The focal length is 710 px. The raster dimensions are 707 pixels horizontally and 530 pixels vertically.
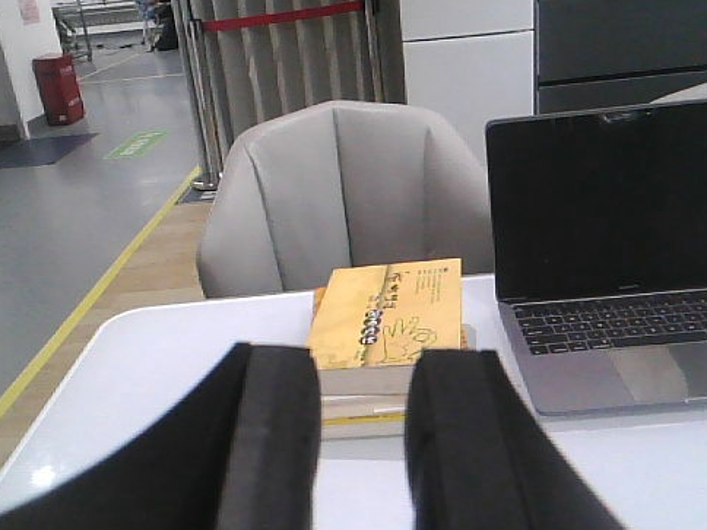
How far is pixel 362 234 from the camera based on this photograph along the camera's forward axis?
116.5 centimetres

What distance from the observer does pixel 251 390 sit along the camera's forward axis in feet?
0.329

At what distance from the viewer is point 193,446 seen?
84 mm

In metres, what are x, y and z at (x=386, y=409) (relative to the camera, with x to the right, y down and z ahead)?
(0.029, 0.126, 0.631)

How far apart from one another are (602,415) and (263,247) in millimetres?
631

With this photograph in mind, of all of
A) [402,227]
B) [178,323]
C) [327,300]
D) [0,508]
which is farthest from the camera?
[402,227]

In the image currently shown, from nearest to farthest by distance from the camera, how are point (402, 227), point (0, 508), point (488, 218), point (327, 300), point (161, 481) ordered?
point (161, 481), point (0, 508), point (327, 300), point (488, 218), point (402, 227)

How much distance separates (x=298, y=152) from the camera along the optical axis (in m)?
1.146

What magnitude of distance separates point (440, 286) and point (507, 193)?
13.8 centimetres

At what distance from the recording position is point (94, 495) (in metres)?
0.074

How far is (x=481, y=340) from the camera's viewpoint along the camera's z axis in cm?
76.0

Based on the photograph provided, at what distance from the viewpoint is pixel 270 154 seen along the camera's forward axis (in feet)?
3.730

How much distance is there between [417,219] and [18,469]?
686mm

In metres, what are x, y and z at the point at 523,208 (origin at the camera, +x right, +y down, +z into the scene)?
(0.188, -0.063, 0.785)

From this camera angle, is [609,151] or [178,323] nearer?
[609,151]

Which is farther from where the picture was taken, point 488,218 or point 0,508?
point 488,218

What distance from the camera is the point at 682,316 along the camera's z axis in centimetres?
74.2

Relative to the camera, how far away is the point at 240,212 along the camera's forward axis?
109.3 cm

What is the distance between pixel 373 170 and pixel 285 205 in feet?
0.497

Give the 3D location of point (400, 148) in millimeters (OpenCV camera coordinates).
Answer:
(76, -187, 1139)

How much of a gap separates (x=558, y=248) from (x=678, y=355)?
0.174 meters

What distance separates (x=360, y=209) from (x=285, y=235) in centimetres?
12.7
